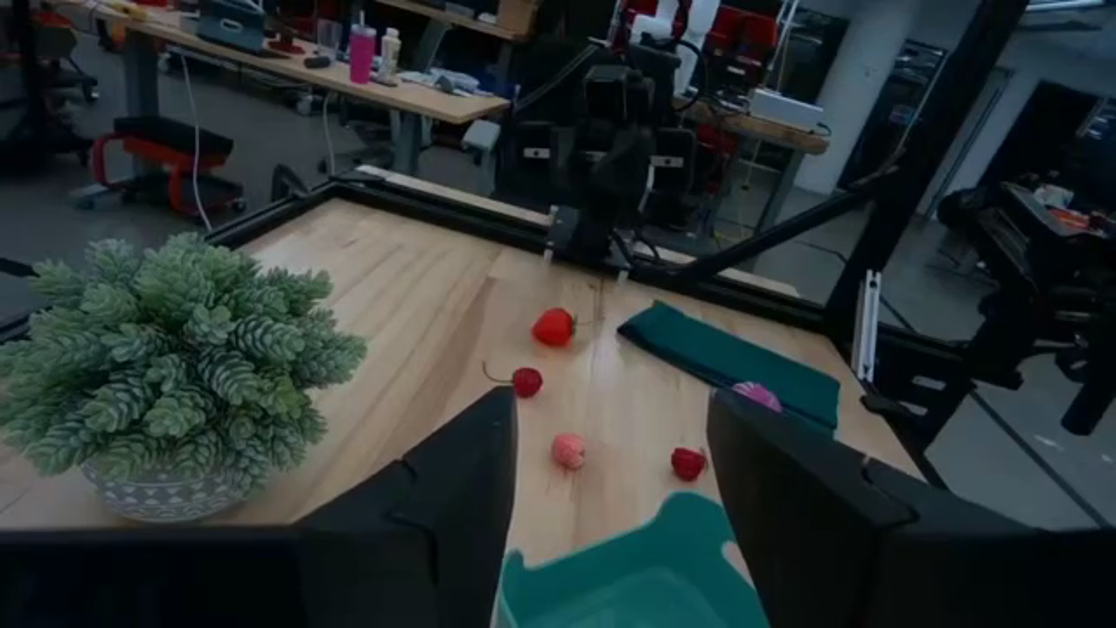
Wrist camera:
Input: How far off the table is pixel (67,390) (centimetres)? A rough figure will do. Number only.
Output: 10
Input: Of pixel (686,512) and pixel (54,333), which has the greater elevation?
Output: pixel (54,333)
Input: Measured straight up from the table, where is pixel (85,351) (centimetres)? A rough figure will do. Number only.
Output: 11
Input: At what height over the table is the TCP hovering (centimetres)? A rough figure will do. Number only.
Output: 22
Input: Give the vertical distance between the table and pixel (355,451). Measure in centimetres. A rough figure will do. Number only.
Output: 0
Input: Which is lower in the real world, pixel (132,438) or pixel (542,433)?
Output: pixel (542,433)
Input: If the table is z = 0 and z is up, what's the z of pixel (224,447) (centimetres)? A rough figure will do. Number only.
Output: 7
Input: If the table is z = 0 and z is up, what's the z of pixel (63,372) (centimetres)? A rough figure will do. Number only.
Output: 10
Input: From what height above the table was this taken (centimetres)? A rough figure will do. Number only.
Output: 28
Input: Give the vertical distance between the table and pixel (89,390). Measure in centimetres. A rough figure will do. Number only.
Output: 10
